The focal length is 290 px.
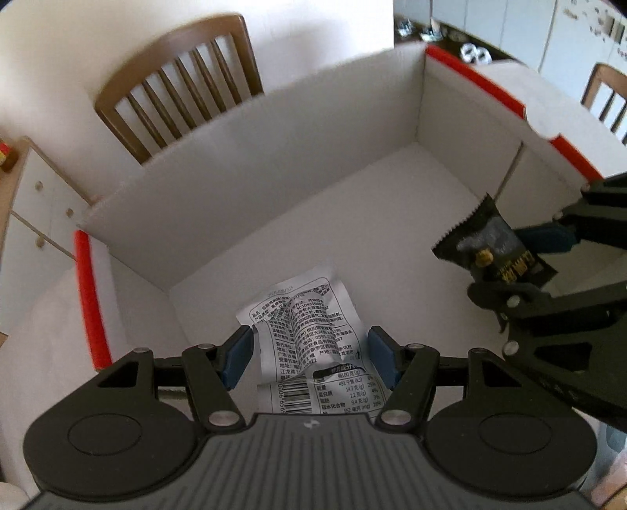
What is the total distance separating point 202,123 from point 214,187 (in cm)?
74.2

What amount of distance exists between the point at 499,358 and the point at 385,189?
18.3cm

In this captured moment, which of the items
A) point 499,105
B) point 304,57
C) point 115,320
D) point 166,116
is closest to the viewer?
point 115,320

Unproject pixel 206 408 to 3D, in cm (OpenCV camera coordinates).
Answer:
(-2.6, 3.6, 6.3)

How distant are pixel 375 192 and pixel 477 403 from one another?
202 mm

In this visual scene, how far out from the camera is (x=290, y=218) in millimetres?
236

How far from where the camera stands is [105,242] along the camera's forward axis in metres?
0.152

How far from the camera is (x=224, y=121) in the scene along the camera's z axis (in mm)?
146

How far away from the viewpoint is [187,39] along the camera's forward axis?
54.1 cm

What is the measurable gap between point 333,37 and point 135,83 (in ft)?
2.186

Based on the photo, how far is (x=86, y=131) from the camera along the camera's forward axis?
59.6 centimetres

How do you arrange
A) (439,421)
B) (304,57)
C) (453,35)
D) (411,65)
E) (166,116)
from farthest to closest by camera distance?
1. (453,35)
2. (304,57)
3. (166,116)
4. (411,65)
5. (439,421)

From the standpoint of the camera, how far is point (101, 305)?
0.117 meters

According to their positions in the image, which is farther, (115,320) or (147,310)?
(147,310)

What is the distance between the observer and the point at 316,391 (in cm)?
12.6

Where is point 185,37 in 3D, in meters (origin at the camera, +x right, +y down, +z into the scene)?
(-0.315, -0.569, 0.531)

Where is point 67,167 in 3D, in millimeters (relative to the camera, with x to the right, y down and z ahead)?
(-736, -286, 627)

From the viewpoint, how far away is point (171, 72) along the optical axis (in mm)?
604

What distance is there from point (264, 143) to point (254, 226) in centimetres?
7.5

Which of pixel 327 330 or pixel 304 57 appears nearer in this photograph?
pixel 327 330

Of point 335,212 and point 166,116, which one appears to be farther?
point 166,116

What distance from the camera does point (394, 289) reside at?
201 mm

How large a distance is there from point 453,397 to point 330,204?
0.173 m
